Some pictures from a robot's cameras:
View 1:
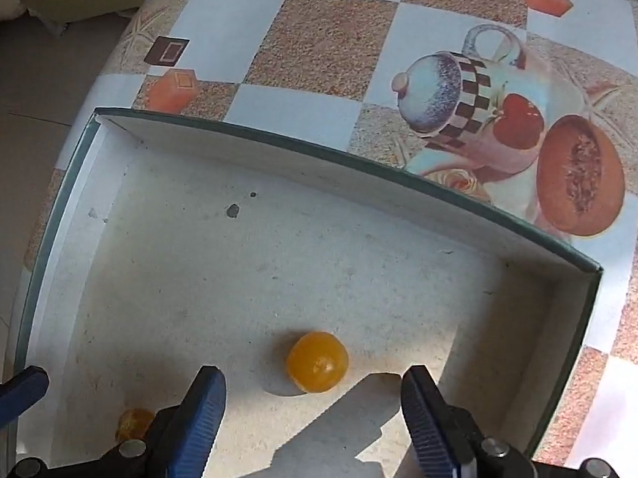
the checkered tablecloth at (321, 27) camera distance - 154 mm
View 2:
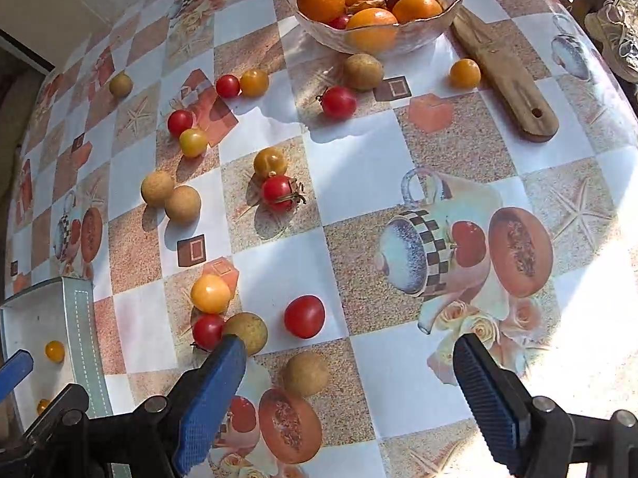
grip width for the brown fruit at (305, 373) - 24 mm
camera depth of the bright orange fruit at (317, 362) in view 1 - 120 mm
